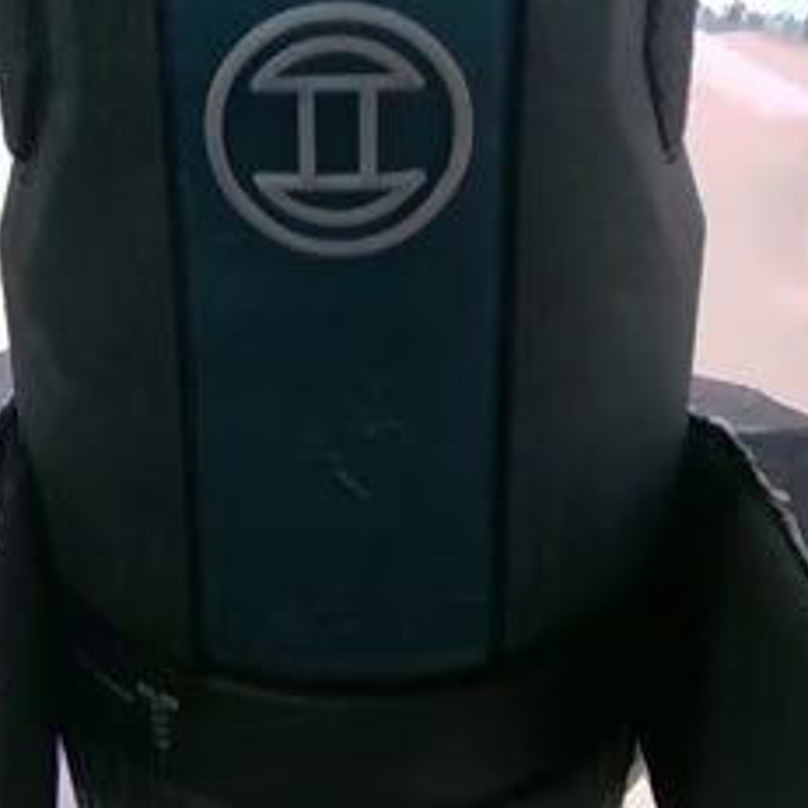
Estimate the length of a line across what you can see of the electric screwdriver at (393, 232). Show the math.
True size ≈ 3.4 cm
Edges: (5, 232), (701, 232)
Size in the image = 701 - 5 = 696 px
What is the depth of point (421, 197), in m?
0.062
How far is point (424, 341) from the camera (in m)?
0.064
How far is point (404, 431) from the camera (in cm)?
6.6
